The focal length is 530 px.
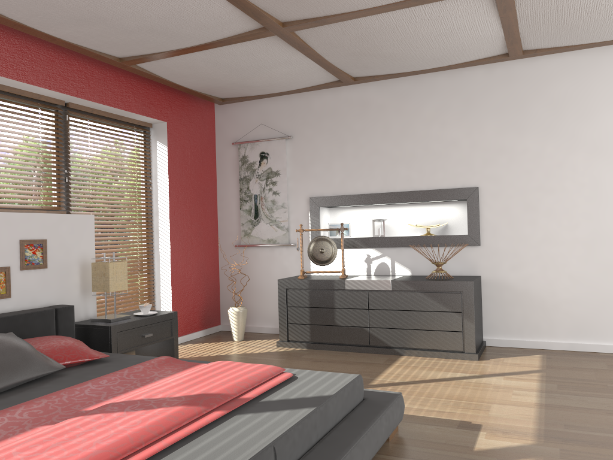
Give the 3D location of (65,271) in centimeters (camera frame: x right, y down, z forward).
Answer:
(-172, 30, 379)

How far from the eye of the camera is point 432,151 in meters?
4.76

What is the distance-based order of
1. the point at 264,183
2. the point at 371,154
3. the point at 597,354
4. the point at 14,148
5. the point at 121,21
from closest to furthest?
the point at 121,21 → the point at 14,148 → the point at 597,354 → the point at 371,154 → the point at 264,183

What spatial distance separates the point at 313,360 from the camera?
4229mm

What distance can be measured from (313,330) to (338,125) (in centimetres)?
197

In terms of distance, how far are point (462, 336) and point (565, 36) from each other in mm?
2313

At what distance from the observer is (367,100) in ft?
16.5

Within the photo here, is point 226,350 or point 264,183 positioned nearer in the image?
point 226,350

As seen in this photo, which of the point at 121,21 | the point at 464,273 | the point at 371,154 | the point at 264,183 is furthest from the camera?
the point at 264,183

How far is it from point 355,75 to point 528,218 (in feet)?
6.31

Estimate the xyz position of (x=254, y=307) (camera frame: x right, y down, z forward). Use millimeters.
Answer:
(-540, 808, 5536)

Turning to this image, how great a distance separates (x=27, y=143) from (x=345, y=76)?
8.45 ft

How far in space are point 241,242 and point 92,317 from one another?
191 centimetres

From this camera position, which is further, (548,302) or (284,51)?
(548,302)

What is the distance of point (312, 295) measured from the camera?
4644mm

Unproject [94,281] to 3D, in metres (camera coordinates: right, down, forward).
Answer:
(-1.53, 0.37, 3.84)

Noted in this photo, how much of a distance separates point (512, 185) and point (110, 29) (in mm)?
3308

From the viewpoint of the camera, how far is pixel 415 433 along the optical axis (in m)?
2.63

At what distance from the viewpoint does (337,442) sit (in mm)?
2060

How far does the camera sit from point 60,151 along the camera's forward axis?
163 inches

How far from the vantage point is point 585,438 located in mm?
2499

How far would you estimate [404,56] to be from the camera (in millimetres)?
3982

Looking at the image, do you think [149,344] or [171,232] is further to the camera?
[171,232]
